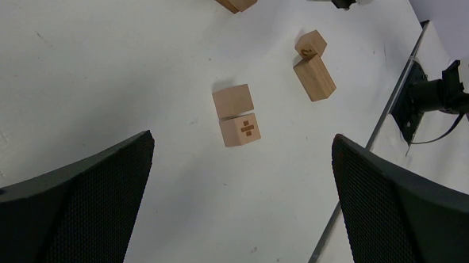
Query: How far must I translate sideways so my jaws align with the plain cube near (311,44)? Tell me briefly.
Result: Estimate: 85 millimetres to the right.
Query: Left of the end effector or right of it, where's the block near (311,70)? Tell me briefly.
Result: Right, as far as I can tell.
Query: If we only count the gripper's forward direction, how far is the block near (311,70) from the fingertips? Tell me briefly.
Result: 228 millimetres from the fingertips.
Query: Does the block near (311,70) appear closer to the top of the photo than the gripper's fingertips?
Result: Yes.
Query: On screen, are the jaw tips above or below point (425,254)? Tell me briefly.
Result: In the frame, the jaw tips are above point (425,254).
